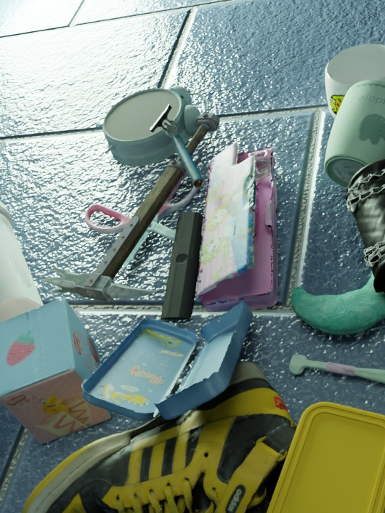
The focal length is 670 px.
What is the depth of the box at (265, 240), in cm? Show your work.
Edges: (241, 153), (237, 304)
Actual size ~ 16.9 cm
Apparent size = sqrt((241 - 237)**2 + (304 - 153)**2) = 151 px
Distance = focal length * actual size / apparent size = 670 * 16.9 / 151 = 75.0 cm
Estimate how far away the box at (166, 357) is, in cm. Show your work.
Edges: (83, 383), (239, 357)
Actual size ~ 14.1 cm
Apparent size = sqrt((239 - 83)**2 + (383 - 357)**2) = 158 px
Distance = focal length * actual size / apparent size = 670 * 14.1 / 158 = 59.8 cm
